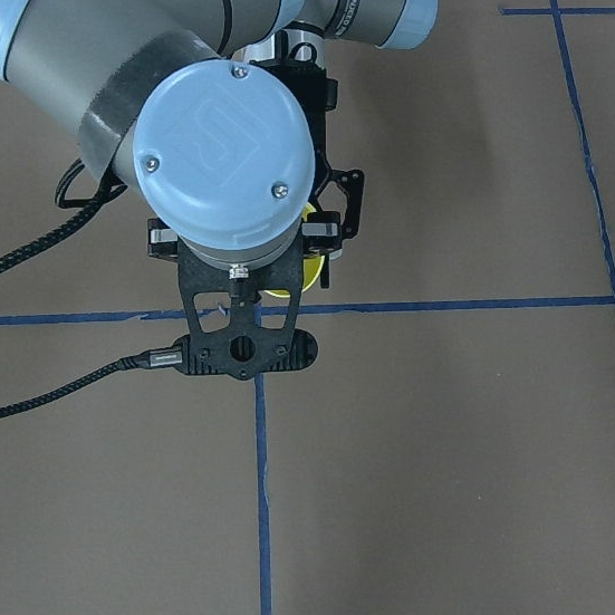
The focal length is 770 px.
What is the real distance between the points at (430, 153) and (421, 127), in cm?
3.6
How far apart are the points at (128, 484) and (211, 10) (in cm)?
52.3
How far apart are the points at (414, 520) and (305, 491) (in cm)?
11.1
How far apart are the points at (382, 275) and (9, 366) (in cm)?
40.6
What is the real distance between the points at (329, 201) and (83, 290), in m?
0.292
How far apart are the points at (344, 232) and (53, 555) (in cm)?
41.4
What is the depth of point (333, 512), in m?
0.754
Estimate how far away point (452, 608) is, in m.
0.724
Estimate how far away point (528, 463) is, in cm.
78.1
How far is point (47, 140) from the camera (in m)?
0.911
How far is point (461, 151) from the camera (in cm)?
92.5
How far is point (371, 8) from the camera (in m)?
0.712
